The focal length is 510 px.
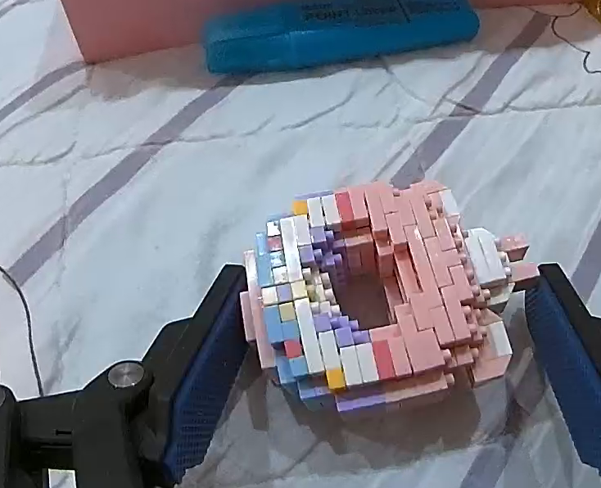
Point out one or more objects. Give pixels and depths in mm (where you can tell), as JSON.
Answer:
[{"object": "pastel brick-built donut", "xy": [391, 300]}, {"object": "white striped bedspread", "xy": [72, 178], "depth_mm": 146}, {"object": "blue pen-shaped case", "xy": [342, 30], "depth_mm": 158}]

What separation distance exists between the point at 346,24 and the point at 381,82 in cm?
2.4

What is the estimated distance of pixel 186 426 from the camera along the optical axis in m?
0.082

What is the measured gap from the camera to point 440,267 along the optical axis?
3.94 inches

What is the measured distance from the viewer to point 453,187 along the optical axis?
14.0 cm

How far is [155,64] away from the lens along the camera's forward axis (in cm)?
16.8

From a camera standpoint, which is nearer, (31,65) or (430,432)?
(430,432)

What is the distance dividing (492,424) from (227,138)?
4.28 inches

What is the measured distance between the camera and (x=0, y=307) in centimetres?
12.5

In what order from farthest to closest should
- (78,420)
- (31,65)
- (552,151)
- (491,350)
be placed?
(31,65)
(552,151)
(491,350)
(78,420)

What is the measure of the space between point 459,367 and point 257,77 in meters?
0.115

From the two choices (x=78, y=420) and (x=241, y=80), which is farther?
(x=241, y=80)

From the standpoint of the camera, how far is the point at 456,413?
0.110m

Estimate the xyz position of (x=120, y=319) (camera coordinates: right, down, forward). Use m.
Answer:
(-0.046, 0.021, 0.124)

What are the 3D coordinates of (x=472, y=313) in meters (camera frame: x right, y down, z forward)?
(0.034, 0.015, 0.097)

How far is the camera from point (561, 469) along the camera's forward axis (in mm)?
100

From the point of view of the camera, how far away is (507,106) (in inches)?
6.10

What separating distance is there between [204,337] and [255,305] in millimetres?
16
